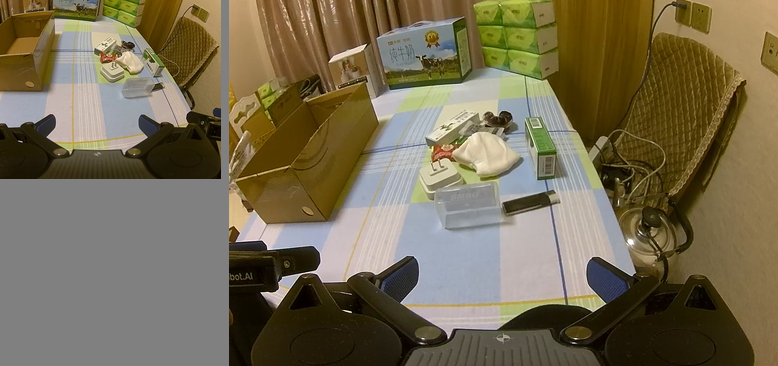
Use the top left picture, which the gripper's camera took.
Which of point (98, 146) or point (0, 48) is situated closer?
point (98, 146)

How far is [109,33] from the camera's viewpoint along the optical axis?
0.622 m

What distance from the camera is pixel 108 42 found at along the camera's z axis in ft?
1.657

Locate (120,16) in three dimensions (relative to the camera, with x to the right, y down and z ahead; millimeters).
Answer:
(79, -476, 730)

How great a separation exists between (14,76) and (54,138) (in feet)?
0.602

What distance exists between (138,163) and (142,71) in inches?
17.52

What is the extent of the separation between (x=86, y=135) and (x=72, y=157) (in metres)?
0.233

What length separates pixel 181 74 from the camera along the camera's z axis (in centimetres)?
85.2

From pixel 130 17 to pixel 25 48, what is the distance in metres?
0.626

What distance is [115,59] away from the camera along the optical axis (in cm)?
43.7

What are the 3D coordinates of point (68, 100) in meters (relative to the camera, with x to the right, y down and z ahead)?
(-0.111, 0.030, 0.321)

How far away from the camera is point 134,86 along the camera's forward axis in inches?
14.17

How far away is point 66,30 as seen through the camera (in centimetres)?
56.5

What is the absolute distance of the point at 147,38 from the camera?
1.029m

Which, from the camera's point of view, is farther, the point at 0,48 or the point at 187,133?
the point at 0,48

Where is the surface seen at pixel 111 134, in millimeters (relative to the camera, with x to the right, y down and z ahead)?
(4, 108, 288)

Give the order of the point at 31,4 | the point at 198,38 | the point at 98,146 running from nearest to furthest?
the point at 98,146 → the point at 31,4 → the point at 198,38

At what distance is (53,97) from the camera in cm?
31.6

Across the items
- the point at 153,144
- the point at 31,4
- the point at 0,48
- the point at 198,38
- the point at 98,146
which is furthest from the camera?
the point at 198,38

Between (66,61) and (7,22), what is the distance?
0.333 meters

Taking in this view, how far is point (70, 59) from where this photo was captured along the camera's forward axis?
1.419ft

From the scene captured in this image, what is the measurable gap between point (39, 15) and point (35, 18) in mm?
21

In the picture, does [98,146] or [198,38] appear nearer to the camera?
[98,146]
